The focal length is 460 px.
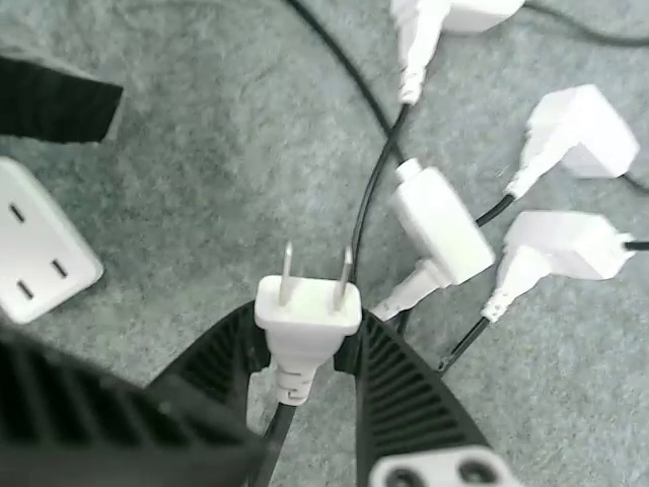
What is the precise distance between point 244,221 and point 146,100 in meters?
0.06

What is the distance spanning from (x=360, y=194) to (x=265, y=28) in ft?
0.26

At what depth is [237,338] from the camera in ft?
0.36

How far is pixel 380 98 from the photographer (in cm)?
20.7

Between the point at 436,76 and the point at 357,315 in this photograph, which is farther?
the point at 436,76

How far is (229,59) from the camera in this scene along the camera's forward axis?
0.608 feet

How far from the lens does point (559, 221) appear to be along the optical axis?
0.686 ft

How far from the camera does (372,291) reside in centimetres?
21.4

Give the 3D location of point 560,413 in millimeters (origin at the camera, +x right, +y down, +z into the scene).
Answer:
(128, 96, 259)

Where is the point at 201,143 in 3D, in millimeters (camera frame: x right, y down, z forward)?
(-53, -40, 185)

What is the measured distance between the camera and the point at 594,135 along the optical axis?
219 millimetres

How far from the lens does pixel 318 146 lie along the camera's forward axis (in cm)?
20.0

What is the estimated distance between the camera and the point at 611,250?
200mm

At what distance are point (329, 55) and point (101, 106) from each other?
0.11 meters

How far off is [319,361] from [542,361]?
0.585ft

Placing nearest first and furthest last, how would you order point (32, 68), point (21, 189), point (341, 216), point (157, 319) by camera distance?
point (32, 68) → point (21, 189) → point (157, 319) → point (341, 216)

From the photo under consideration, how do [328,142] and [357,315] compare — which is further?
[328,142]

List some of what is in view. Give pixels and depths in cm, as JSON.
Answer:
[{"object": "two-prong plug", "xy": [306, 305], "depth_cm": 10.9}, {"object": "white outlet socket", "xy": [41, 255], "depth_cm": 15.3}]
